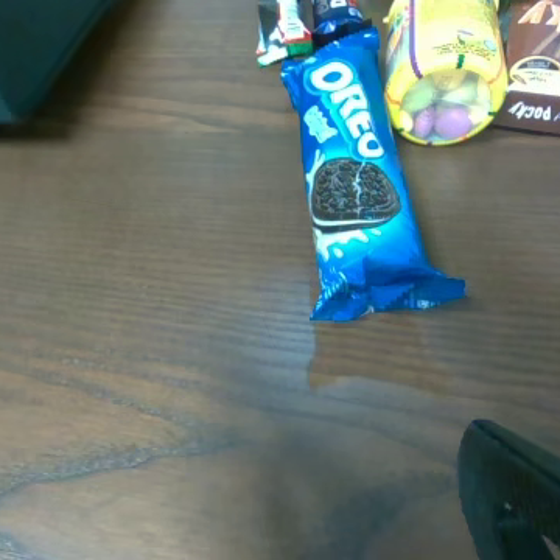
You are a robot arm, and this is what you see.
Could you work out how far sideways the hand needs to shift to line up with the blue Oreo pack at pixel x=381, y=277?
Options: 6.8 centimetres to the right | 6.8 centimetres to the left
=> 6.8 centimetres to the right
how far do I still have to push forward to be even with the blue Oreo pack at pixel x=381, y=277
Options: 6.1 centimetres | 10.8 centimetres
=> 10.8 centimetres
